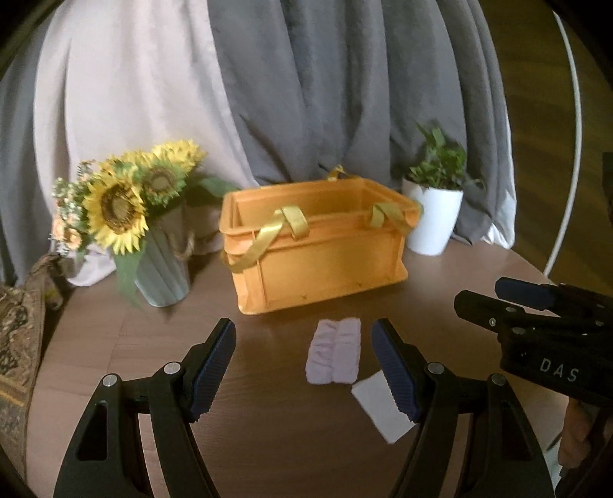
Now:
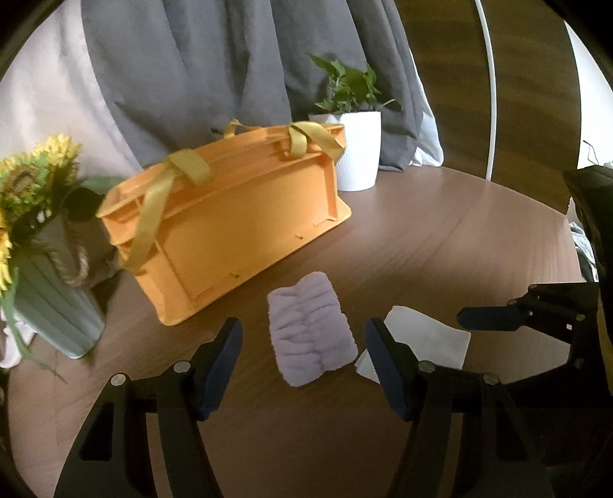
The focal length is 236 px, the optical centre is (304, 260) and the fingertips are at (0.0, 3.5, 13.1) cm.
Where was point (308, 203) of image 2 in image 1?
[374, 261]
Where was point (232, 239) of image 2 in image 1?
[309, 272]
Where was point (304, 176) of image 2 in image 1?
[376, 241]
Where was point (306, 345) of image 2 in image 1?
[326, 361]
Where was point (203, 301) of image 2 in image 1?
[274, 306]
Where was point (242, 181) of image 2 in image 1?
[329, 237]
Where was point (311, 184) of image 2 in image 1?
[381, 248]
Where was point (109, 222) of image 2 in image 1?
[227, 238]
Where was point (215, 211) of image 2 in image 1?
[303, 251]
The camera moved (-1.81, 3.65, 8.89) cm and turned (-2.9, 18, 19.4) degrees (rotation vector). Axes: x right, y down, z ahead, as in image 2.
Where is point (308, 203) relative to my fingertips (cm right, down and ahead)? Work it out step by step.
Match in image 1: (374, 261)
Lens distortion: small
Corrected for the turn = (374, 261) rotated by (2.9, -18, -19.4) degrees = (294, 239)
Parallax in y = 239 − 203 = 36 px
Pixels from centre = 239 − 260 = -21 px
Depth = (focal length × move down − pixels from centre × move ahead) ÷ parallax = (236 × 3.65 − (-21) × 8.89) ÷ 36 = (861.4 − (-186.69)) ÷ 36 = 1048.09 ÷ 36 = 29.1 cm
Right of the camera = (x − centre x) × depth ÷ focal length = (308 − 304) × 29.1 ÷ 236 = 0.5 cm
Down from the camera = (y − centre y) × depth ÷ focal length = (203 − 260) × 29.1 ÷ 236 = -7.0 cm
From the fingertips = (right, down, depth) − fingertips = (0.5, -7.0, 29.1) − (0.0, 3.5, 13.1) = (0.5, -10.5, 16.0) cm
Between the fingers? no
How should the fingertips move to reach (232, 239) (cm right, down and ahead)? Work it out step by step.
Match in image 1: (309, 272)
Lens distortion: small
Corrected for the turn = (309, 272) rotated by (2.9, -18, -19.4) degrees = (236, 271)
Parallax in y = 271 − 239 = 32 px
Pixels from centre = 271 − 260 = 11 px
Depth = (focal length × move down − pixels from centre × move ahead) ÷ parallax = (236 × 3.65 − 11 × 8.89) ÷ 32 = (861.4 − 97.79) ÷ 32 = 763.61 ÷ 32 = 23.9 cm
Right of the camera ≈ -7.5 cm
Down from the camera ≈ -2.2 cm
From the fingertips = (right, down, depth) − fingertips = (-7.5, -2.2, 23.9) − (0.0, 3.5, 13.1) = (-7.5, -5.7, 10.8) cm
Between the fingers? no
